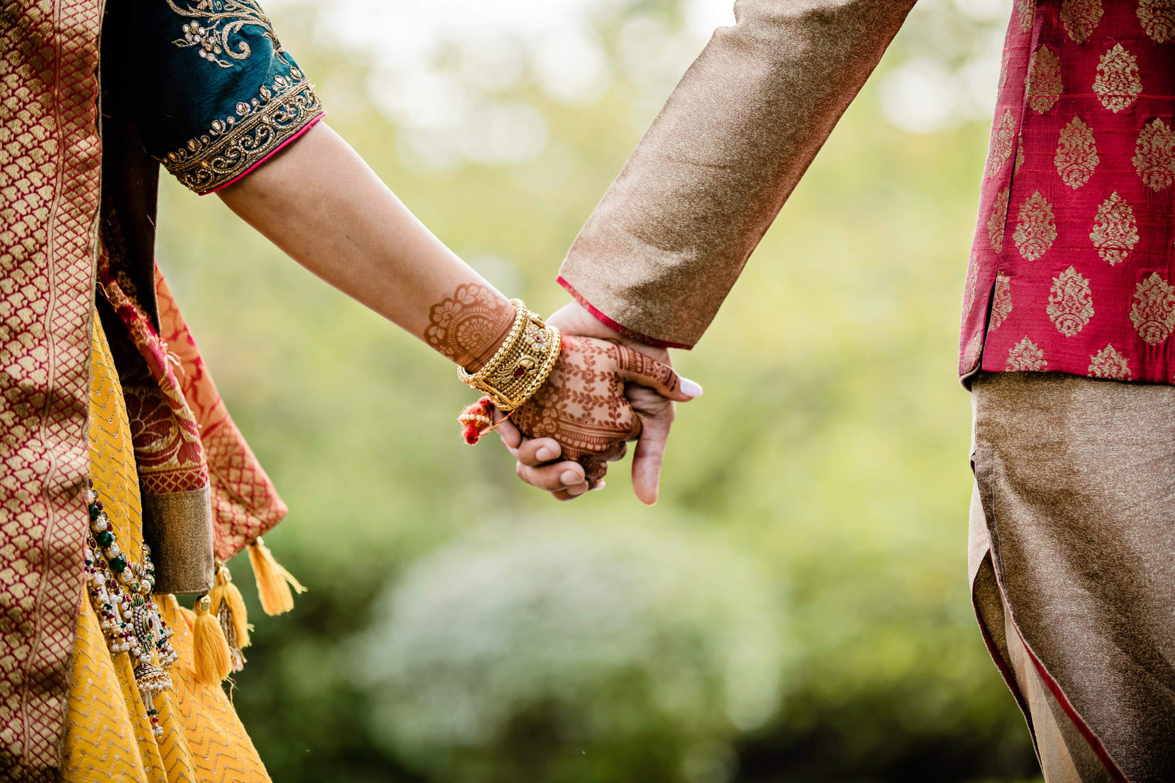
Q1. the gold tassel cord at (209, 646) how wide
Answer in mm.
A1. 26 millimeters wide.

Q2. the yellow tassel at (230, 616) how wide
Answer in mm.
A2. 22 millimeters wide.

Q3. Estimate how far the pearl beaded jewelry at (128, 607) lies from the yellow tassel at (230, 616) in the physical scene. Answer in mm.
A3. They're about 142 millimeters apart.

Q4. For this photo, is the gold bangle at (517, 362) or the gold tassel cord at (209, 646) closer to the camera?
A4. The gold tassel cord is nearer.

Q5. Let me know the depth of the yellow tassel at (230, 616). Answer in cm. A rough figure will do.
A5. It's roughly 95 centimeters from the lens.

